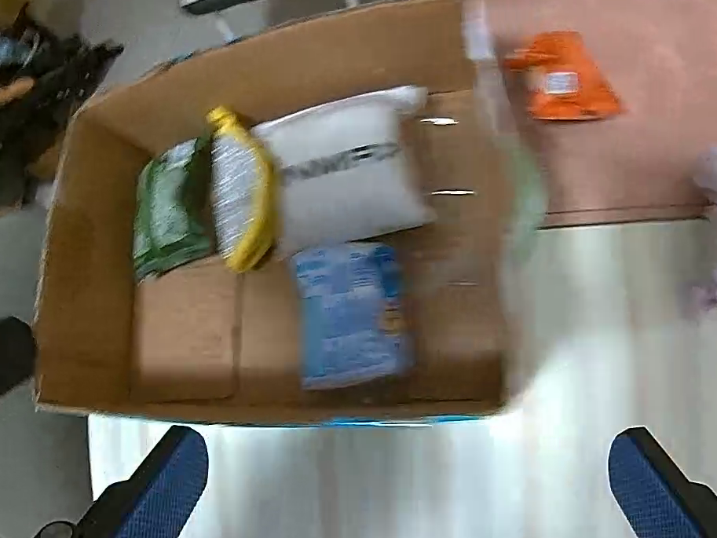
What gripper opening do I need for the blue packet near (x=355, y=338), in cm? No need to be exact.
Approximately 6cm
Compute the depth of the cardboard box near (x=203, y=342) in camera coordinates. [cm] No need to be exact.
Approximately 37cm
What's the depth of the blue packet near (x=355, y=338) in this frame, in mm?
Approximately 294mm
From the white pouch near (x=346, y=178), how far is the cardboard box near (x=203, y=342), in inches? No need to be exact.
Approximately 7in
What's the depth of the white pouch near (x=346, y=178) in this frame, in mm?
Approximately 303mm
